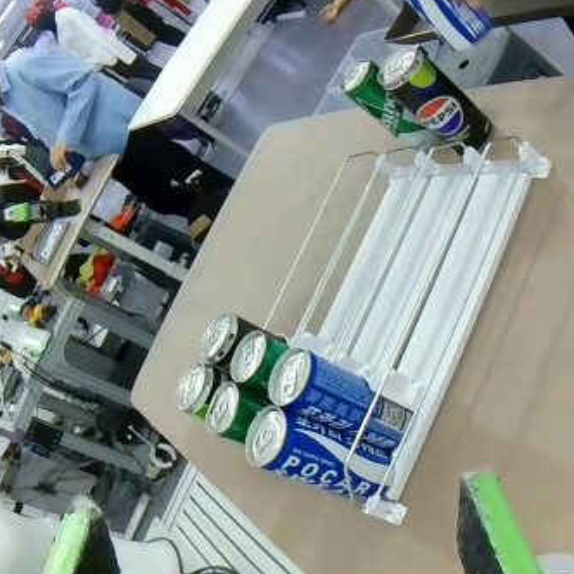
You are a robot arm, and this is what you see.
1. Using clock directions with 12 straight ahead, is the Pepsi can seen at x=410, y=76 nearer 3 o'clock or 9 o'clock for someone behind the camera facing the same way?
3 o'clock
2. If you slide a sheet of paper up over the printed photo from its bottom edge, which of the Pepsi can seen at x=410, y=76 or the blue can seen at x=312, y=388 gets hidden first?
The blue can
3. Does the Pepsi can seen at x=410, y=76 lie within pixel columns 0 to width / 2?
No
